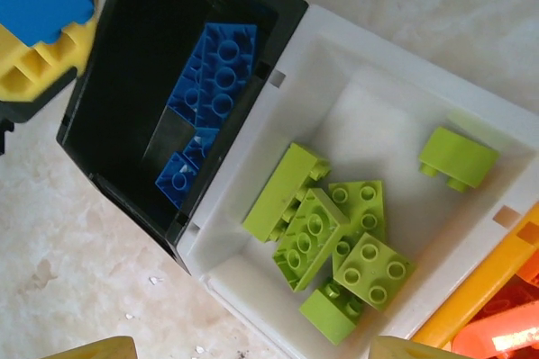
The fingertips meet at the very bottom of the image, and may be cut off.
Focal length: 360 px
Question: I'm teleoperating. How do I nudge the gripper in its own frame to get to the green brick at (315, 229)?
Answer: Right: 1.6 in, down: 1.1 in, forward: 4.9 in

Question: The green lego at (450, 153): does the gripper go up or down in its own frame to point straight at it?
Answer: Up

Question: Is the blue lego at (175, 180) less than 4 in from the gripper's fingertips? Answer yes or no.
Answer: No

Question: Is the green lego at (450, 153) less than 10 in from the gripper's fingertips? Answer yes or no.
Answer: Yes

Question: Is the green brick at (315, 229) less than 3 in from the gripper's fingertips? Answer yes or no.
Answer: No

